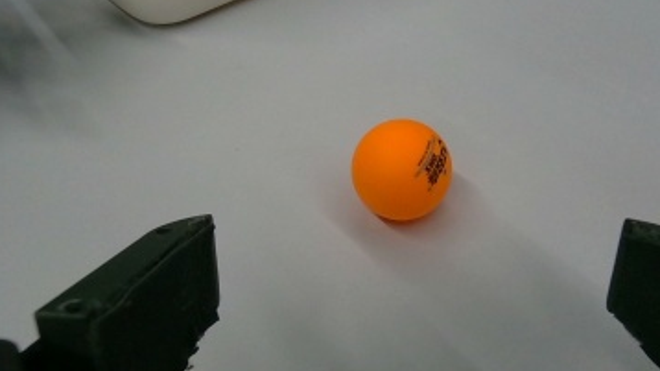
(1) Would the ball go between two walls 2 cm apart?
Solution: No.
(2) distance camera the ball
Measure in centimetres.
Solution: 14.1 cm.
